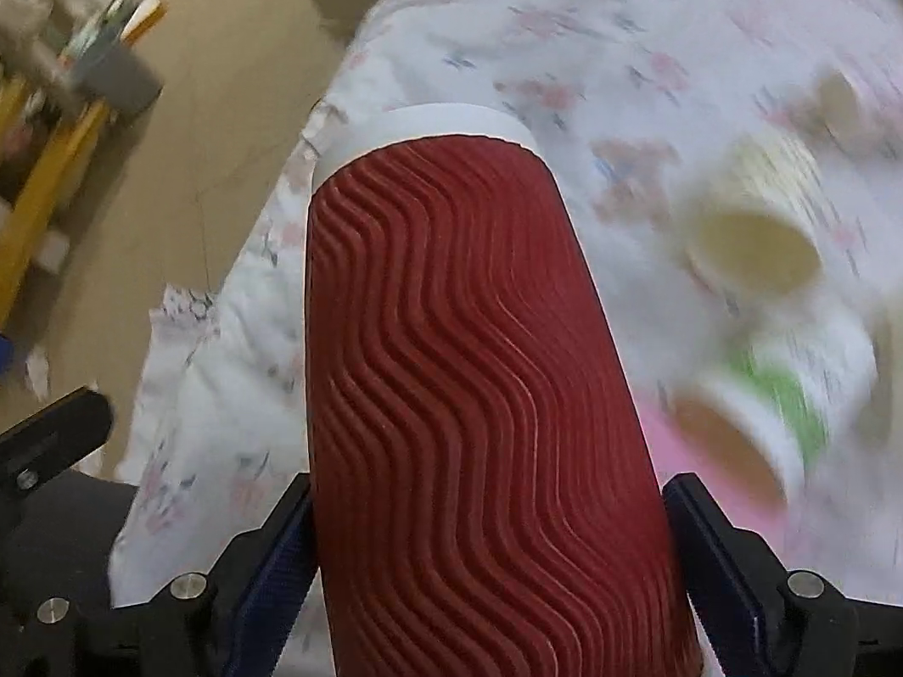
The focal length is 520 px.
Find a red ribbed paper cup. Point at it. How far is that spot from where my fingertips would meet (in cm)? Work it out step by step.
Where the fingertips would meet: pixel (501, 487), depth ≈ 12.9 cm
Red ribbed paper cup: pixel (515, 635), depth ≈ 6.7 cm
Forward = object depth - fingertip depth = 6.7 - 12.9 = -6.2 cm
Right of the fingertips ≈ 0.2 cm
Down from the fingertips ≈ 0.5 cm
Straight-line distance = sqrt(forward^2 + right^2 + down^2) = sqrt((-6.2)^2 + 0.2^2 + 0.5^2) = 6.2 cm
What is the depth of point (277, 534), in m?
0.08
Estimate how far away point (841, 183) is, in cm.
26.5
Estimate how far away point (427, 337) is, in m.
0.09
